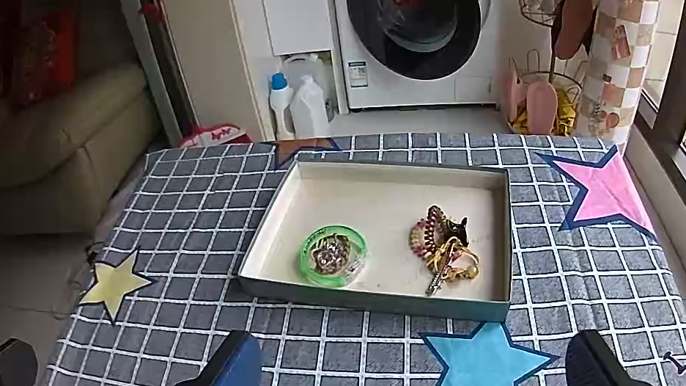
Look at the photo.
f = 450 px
Moving the blue star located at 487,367 toward the shallow rectangular tray located at 377,202: is that a move to the left or to the right in this view?
left
Is the shallow rectangular tray located at 377,202 down or up from the blue star as it appears in the image?
up
With the gripper camera view in mind, would the shallow rectangular tray located at 377,202 be wider than 10 cm?
yes
